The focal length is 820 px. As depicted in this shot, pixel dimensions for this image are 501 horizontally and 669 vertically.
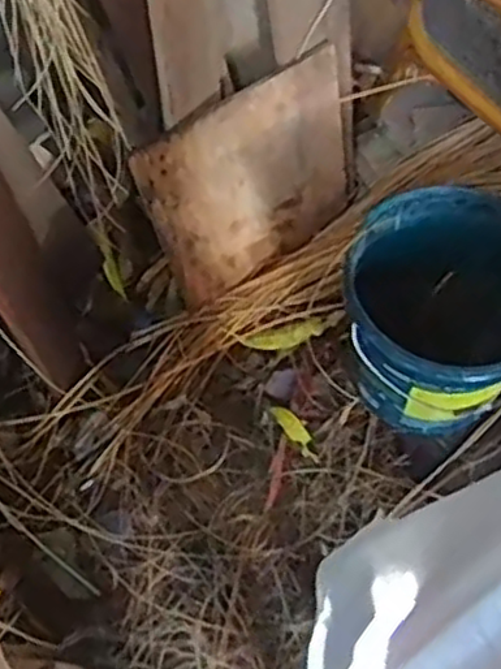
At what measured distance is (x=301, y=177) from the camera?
4.938 feet

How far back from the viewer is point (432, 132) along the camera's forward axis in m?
1.546

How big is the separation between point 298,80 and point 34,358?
641mm

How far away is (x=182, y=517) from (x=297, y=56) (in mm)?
804

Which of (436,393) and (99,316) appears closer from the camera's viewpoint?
(436,393)

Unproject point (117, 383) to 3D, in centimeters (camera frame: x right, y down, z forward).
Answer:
(-25.3, 9.2, 155.3)

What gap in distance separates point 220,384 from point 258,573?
35.1cm

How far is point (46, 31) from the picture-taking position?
1.046 metres

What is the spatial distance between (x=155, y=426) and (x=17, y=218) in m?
0.465

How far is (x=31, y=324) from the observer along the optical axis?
1374 mm

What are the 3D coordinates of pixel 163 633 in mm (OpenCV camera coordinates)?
(-144, 490, 1371)

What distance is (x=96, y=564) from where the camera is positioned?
4.687 feet

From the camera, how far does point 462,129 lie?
1463 millimetres

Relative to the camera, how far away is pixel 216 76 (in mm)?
1277

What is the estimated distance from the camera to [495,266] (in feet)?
4.287

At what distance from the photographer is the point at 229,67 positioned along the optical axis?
1.298 metres

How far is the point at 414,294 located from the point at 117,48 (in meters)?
0.637

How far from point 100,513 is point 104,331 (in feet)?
1.200

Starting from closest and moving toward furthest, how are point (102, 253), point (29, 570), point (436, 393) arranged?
point (436, 393) < point (29, 570) < point (102, 253)

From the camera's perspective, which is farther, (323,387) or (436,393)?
(323,387)

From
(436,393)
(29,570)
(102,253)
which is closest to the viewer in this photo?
(436,393)

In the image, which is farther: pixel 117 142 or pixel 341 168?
pixel 341 168

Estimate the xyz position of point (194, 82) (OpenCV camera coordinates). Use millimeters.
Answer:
(-86, -389, 1241)
